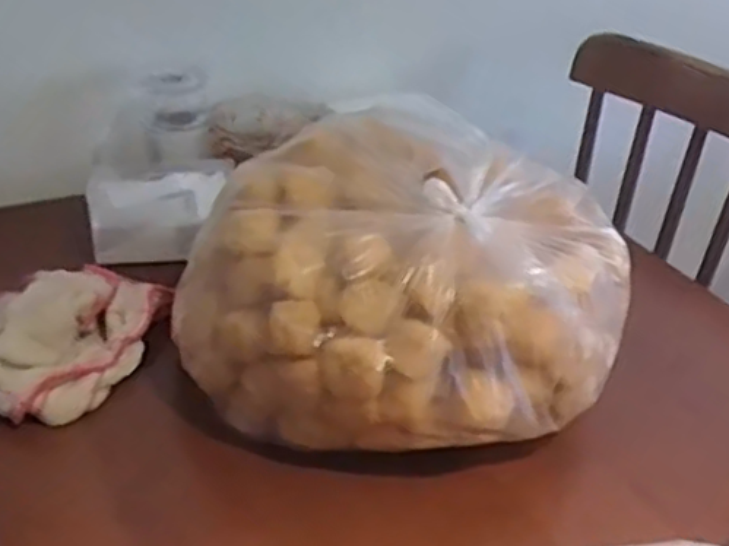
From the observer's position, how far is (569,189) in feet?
2.004

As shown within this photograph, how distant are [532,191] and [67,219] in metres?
0.504

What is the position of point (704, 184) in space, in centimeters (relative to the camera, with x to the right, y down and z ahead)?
(36.4, -9.5, 93.5)

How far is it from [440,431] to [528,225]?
0.147m

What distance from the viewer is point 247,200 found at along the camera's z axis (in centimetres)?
57.2

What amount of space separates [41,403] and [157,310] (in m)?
0.116

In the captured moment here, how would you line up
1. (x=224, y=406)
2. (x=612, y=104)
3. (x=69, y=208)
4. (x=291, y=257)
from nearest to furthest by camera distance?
1. (x=291, y=257)
2. (x=224, y=406)
3. (x=69, y=208)
4. (x=612, y=104)

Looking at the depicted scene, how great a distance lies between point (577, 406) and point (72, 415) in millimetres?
339

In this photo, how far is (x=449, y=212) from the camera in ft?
1.837

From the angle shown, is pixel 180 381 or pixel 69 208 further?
pixel 69 208

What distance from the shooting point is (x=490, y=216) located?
56.6 cm

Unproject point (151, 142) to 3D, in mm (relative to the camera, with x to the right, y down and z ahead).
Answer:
(-189, -116, 792)

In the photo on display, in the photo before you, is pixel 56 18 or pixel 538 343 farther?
pixel 56 18

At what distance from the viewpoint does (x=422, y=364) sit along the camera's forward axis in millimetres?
513

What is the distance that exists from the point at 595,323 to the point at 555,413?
2.51 inches

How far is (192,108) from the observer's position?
0.818 metres

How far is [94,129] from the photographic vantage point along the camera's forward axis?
808mm

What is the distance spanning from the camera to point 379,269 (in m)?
0.524

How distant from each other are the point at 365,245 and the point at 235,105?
0.371 meters

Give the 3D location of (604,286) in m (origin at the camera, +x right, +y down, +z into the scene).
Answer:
(0.159, 0.009, 0.581)

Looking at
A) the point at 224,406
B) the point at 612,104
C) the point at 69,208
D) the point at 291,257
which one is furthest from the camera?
the point at 612,104

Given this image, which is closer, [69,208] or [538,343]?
[538,343]

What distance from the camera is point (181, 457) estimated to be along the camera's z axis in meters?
0.604
